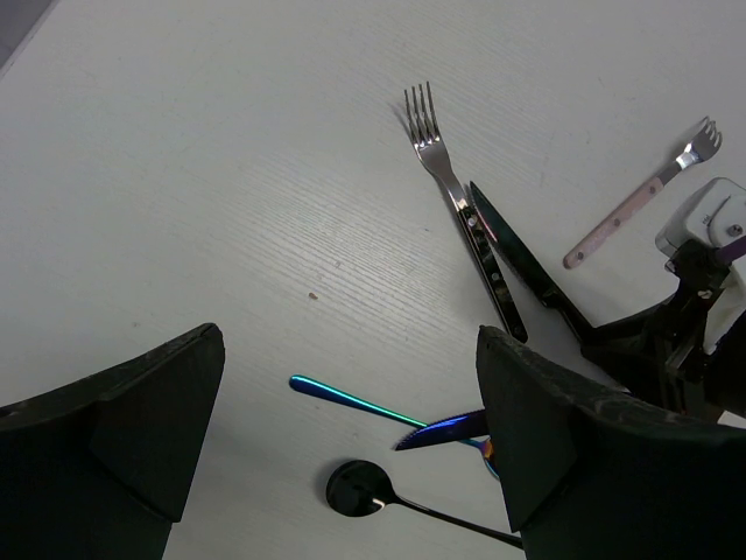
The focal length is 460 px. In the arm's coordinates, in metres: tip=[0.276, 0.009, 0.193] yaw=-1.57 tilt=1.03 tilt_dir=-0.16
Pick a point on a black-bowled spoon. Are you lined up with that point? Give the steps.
Black-bowled spoon: pixel (358, 489)
Spot straight below the gripper: (293, 339)
Gap right in the image ~ 0.045 m
Gap up in the image ~ -0.102 m
Image right, in the arm's axes = (cos(yaw), sin(yaw)) = (cos(-1.57), sin(-1.57)) = (0.001, -1.000)
Image up, in the arm's axes = (-sin(yaw), cos(yaw)) = (1.000, 0.001)
Move = gap right * image right + gap up * image up = 0.045 * (0.001, -1.000) + (-0.102) * (1.000, 0.001) = (-0.102, -0.045) m
New position = tip + move = (0.276, 0.009) + (-0.102, -0.045) = (0.174, -0.036) m
Length of the move = sqrt((-0.102)**2 + (-0.045)**2) = 0.111 m
Lined up (within 0.02 m)? 0.111 >= 0.02, so no
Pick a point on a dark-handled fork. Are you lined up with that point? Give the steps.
Dark-handled fork: pixel (426, 137)
Spot straight below the gripper: (293, 339)
Gap right in the image ~ 0.099 m
Gap up in the image ~ 0.158 m
Image right, in the arm's axes = (cos(yaw), sin(yaw)) = (cos(-1.57), sin(-1.57)) = (0.001, -1.000)
Image up, in the arm's axes = (-sin(yaw), cos(yaw)) = (1.000, 0.001)
Move = gap right * image right + gap up * image up = 0.099 * (0.001, -1.000) + 0.158 * (1.000, 0.001) = (0.158, -0.099) m
New position = tip + move = (0.276, 0.009) + (0.158, -0.099) = (0.434, -0.090) m
Length of the move = sqrt(0.158**2 + (-0.099)**2) = 0.186 m
Lined up (within 0.02 m)? 0.186 >= 0.02, so no
